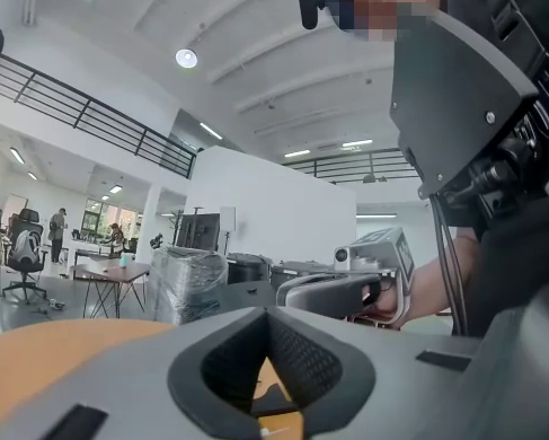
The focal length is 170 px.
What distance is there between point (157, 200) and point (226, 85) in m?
5.087

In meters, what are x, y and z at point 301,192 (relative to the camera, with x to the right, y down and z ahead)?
(0.530, -0.540, 3.276)

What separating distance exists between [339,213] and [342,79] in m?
5.198

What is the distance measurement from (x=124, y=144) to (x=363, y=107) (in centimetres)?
836.1

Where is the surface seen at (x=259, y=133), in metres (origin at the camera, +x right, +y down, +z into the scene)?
(-0.713, -4.359, 7.985)

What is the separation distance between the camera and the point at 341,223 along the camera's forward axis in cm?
278.8

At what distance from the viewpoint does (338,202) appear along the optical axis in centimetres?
289.3

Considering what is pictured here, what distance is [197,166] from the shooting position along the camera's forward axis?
5317 mm

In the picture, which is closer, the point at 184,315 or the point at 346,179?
the point at 184,315

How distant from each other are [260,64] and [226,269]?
6464 millimetres

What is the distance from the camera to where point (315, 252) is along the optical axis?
2867 millimetres

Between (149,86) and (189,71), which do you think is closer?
(149,86)

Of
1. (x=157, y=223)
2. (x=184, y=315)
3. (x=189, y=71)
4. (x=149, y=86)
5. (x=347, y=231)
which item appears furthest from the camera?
(x=157, y=223)

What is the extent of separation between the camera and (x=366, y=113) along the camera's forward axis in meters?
5.846

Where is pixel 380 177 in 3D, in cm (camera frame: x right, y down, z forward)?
(322.1, -127.1, 464.6)

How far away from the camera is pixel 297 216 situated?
319.5cm

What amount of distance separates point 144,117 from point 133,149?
115.3 cm

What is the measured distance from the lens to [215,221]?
144.00 inches

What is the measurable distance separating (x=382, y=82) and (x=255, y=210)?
6.101 meters

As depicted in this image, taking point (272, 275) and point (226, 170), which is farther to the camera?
point (226, 170)

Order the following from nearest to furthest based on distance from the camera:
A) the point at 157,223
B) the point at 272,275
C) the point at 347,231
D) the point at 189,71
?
the point at 272,275
the point at 347,231
the point at 189,71
the point at 157,223

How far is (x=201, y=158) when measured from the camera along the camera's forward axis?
5.338 m

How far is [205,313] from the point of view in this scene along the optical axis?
4.871ft
